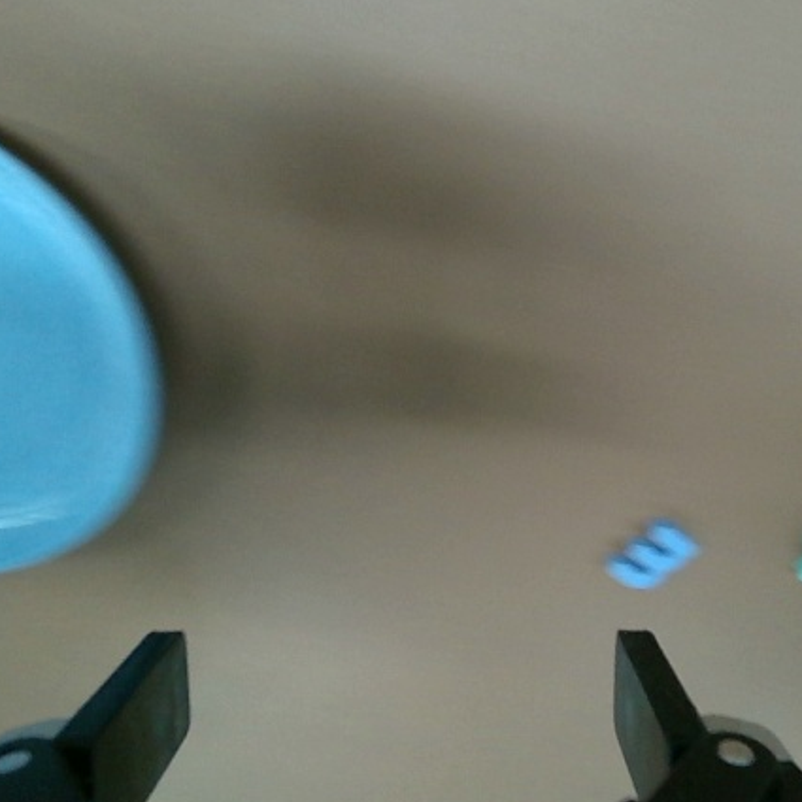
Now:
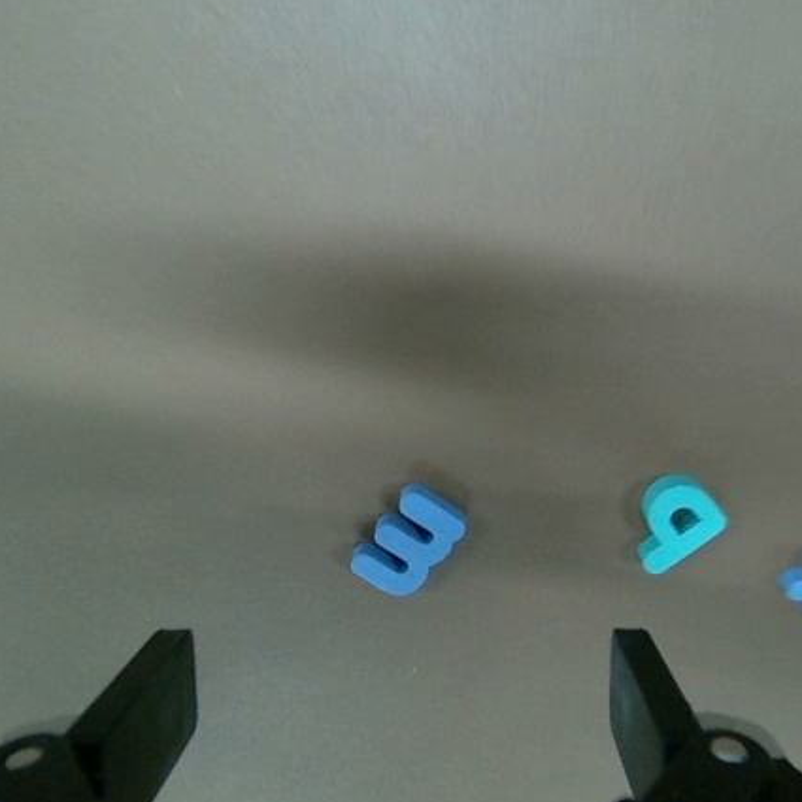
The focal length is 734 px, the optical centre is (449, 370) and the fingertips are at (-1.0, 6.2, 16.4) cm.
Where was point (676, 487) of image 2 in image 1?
out of view
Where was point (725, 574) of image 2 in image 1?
out of view
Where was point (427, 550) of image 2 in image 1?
[665, 563]
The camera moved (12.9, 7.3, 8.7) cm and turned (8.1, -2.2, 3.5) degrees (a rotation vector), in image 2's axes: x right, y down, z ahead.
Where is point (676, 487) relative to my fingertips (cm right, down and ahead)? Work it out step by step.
Match in image 1: out of view, so can't triangulate
Depth by eye ≈ 23.2 cm
Right of the camera = (x - centre x) × depth / focal length = (676 - 449) × 23.2 / 734 = 7.2 cm
Down from the camera = (y - centre y) × depth / focal length = (487 - 370) × 23.2 / 734 = 3.7 cm
From the fingertips = (right, down, depth) - fingertips = (7.2, 3.7, 23.2) - (-1.0, 6.2, 16.4) = (8.2, -2.5, 6.8) cm
Between the fingers? no
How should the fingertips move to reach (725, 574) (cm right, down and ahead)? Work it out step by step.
Match in image 1: out of view, so can't triangulate
Depth by eye ≈ 25.2 cm
Right of the camera ≈ 9.6 cm
Down from the camera ≈ 7.1 cm
From the fingertips = (right, down, depth) - fingertips = (9.6, 7.1, 25.2) - (-1.0, 6.2, 16.4) = (10.6, 0.9, 8.8) cm
Between the fingers? no
